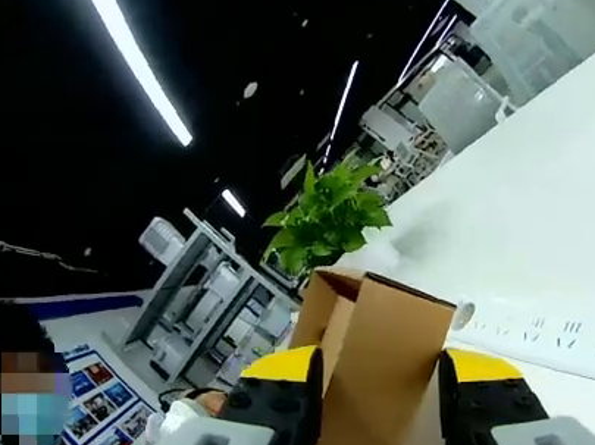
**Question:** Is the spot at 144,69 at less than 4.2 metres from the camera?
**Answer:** Yep.

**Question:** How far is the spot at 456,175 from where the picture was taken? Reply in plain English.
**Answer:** The distance from the camera to the spot at 456,175 is 0.81 metres.

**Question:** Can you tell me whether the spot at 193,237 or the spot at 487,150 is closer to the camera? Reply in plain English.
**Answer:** When the spot at 193,237 and the spot at 487,150 are compared by distance to the camera, the closer is the spot at 487,150.

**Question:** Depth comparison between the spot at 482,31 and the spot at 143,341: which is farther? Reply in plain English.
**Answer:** Of the pair the spot at 482,31 and the spot at 143,341, the one farther out is the spot at 143,341.

